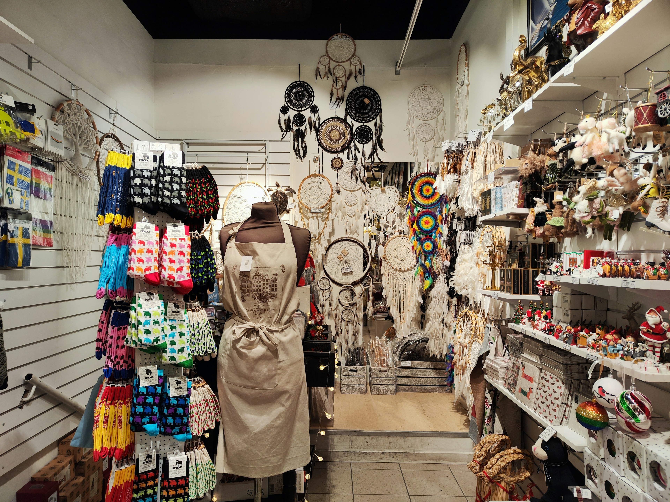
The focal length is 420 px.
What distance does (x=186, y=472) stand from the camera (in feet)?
6.68

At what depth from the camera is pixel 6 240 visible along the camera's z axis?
243cm

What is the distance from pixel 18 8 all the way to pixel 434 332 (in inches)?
164

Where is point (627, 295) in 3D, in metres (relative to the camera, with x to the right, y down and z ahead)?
(1.30, 0.20, 1.88)

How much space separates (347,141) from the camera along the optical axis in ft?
15.7

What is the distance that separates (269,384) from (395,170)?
315 centimetres

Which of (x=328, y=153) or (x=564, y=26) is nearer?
(x=564, y=26)

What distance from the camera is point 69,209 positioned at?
306 cm

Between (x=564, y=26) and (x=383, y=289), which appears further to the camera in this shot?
(x=383, y=289)

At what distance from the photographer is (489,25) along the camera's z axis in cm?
358

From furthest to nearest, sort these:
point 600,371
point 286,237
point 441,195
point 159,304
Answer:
1. point 441,195
2. point 286,237
3. point 159,304
4. point 600,371

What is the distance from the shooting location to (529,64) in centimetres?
227

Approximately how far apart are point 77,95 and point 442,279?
3.54m

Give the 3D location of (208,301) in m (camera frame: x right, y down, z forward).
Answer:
(-0.78, 0.31, 2.59)

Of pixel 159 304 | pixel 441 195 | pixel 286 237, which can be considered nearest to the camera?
pixel 159 304

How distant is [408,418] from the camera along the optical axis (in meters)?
3.66

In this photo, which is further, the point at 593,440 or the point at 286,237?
the point at 286,237

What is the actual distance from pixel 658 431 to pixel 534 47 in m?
2.29

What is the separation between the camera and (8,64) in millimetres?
2584

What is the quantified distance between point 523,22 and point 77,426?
4350 millimetres

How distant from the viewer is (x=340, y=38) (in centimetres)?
470

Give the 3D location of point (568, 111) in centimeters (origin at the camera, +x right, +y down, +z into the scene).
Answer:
(123, -73, 223)

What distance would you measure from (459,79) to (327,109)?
1.45 meters
